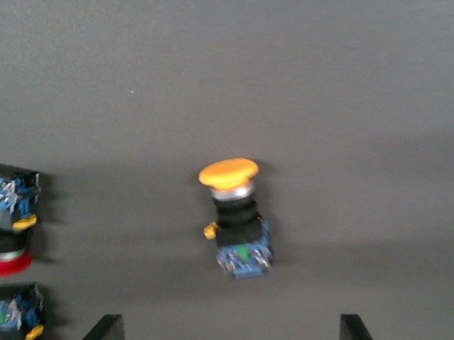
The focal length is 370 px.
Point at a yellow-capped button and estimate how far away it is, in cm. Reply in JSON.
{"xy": [228, 174], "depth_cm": 23.9}
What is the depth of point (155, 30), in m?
0.236
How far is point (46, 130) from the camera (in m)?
0.262
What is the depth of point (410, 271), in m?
0.279
